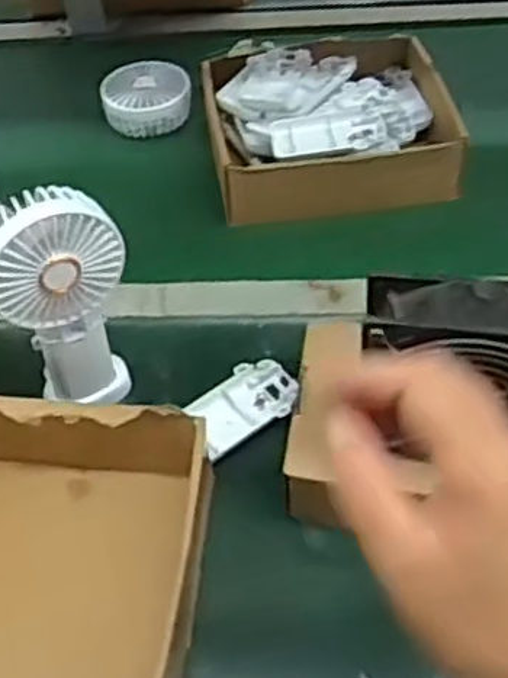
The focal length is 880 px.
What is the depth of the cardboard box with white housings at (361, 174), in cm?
84.1
